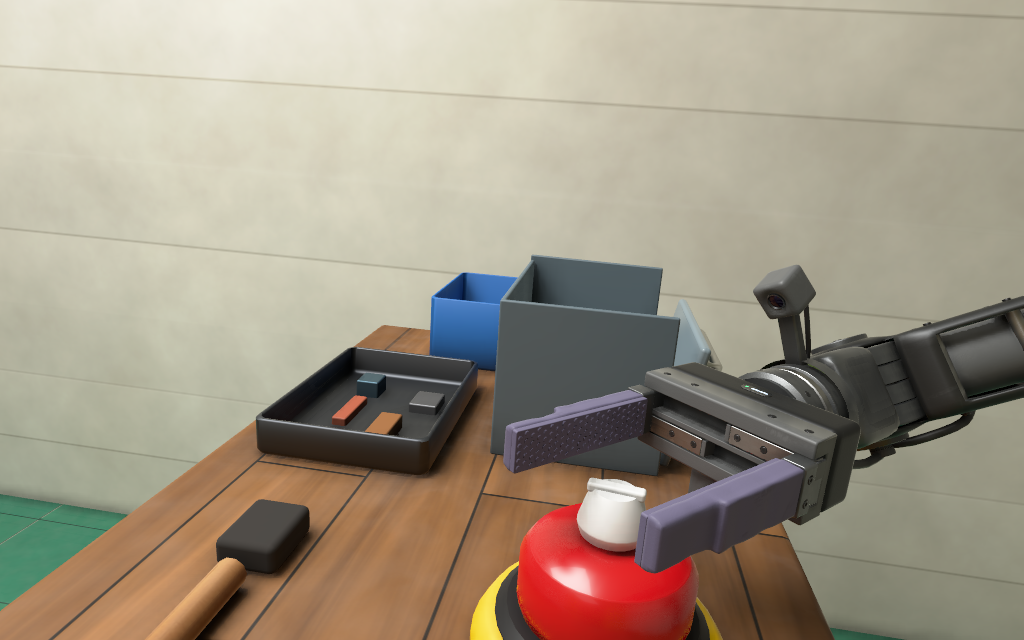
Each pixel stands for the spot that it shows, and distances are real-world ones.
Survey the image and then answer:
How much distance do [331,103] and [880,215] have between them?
121.8 cm

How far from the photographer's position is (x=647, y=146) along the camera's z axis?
54.01 inches

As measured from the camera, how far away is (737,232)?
1388mm

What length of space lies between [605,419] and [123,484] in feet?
6.239

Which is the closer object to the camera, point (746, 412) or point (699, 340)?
point (746, 412)

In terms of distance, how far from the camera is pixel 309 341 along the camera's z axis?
1.612 m

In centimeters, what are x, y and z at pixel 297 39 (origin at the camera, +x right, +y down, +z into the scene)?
(-47.9, -62.7, 142.8)

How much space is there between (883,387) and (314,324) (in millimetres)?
1394

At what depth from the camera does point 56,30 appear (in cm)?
150.8

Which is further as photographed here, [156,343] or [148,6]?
[156,343]

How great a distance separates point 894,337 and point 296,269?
1.388 metres

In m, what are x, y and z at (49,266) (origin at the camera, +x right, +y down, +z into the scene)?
(-1.211, -0.140, 1.672)

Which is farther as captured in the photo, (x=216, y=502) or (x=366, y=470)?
(x=366, y=470)

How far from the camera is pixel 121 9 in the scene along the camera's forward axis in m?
1.471

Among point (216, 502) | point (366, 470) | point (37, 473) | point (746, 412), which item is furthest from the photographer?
point (37, 473)

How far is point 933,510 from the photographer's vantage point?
1477mm

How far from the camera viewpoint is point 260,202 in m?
1.538

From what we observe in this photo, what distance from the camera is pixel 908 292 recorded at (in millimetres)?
1366

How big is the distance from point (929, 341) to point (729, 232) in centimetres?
101.6

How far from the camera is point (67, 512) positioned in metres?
1.829

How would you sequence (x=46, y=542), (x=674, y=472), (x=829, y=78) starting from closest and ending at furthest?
(x=674, y=472), (x=829, y=78), (x=46, y=542)

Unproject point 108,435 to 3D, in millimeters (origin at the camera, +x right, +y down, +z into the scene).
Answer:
(-1124, 322, 1780)

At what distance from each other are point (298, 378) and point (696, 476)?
142.9 cm
